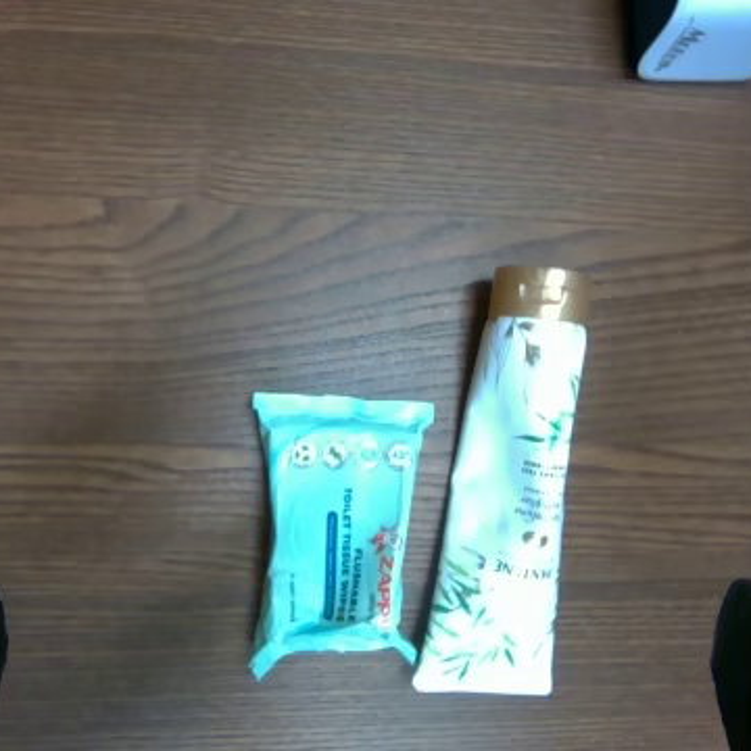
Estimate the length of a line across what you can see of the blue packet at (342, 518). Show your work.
Physical span ≈ 11.8 cm
Opposite edges: (341, 652), (343, 398)
Apparent span = √((343 − 341)² + (652 − 398)²) = 254 px
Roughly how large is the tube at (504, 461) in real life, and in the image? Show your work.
Physical span ≈ 20.6 cm
Opposite edges: (482, 691), (524, 267)
Apparent span = √((524 − 482)² + (691 − 267)²) = 426 px
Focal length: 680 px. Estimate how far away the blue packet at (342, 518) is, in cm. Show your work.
Distance from the camera = focal length × physical span ÷ apparent span = 680 × 11.8 ÷ 254 = 31.6 cm
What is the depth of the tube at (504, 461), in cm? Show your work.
Distance from the camera = focal length × physical span ÷ apparent span = 680 × 20.6 ÷ 426 = 32.9 cm
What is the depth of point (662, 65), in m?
0.373
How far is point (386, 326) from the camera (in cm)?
35.3
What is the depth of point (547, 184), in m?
0.374
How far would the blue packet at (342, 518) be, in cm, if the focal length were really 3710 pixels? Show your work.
Distance from the camera = focal length × physical span ÷ apparent span = 3710 × 11.8 ÷ 254 = 172.4 cm
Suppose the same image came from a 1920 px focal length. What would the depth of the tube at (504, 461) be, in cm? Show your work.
Distance from the camera = focal length × physical span ÷ apparent span = 1920 × 20.6 ÷ 426 = 92.8 cm
